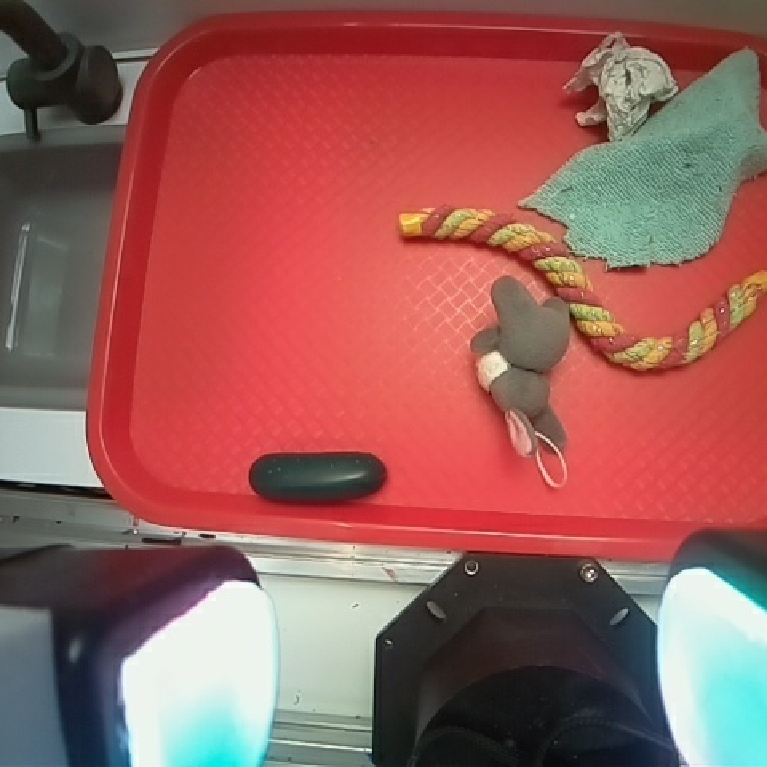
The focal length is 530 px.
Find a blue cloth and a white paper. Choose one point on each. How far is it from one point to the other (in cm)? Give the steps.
Blue cloth: pixel (663, 192), depth ≈ 29.6 cm
White paper: pixel (619, 79), depth ≈ 27.8 cm
Offset across the image ≈ 6.4 cm
Depth offset = 29.6 - 27.8 = 1.8 cm
Total distance = √(offset across the image² + depth offset²) = √(6.4² + 1.8²) = 6.6 cm
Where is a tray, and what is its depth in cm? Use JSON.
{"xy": [278, 208], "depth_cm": 32.6}
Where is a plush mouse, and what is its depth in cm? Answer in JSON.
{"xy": [524, 353], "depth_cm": 28.3}
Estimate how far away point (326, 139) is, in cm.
32.8
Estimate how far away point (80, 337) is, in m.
0.349
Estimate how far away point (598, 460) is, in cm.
30.3
